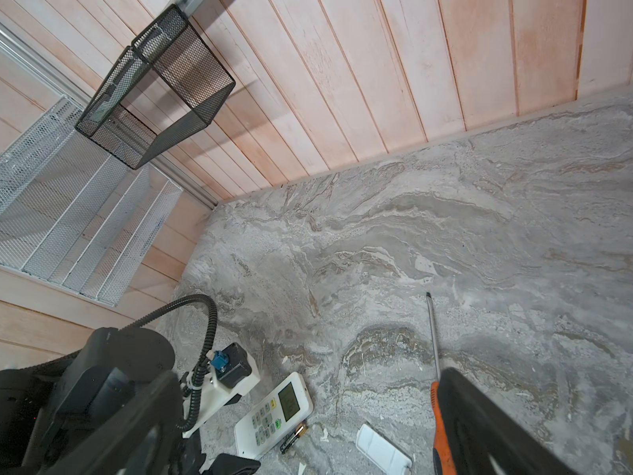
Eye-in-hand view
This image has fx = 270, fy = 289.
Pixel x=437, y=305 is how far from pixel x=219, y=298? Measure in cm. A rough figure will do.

47

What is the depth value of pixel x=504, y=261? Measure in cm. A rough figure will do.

32

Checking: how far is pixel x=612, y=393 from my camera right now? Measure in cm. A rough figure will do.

23

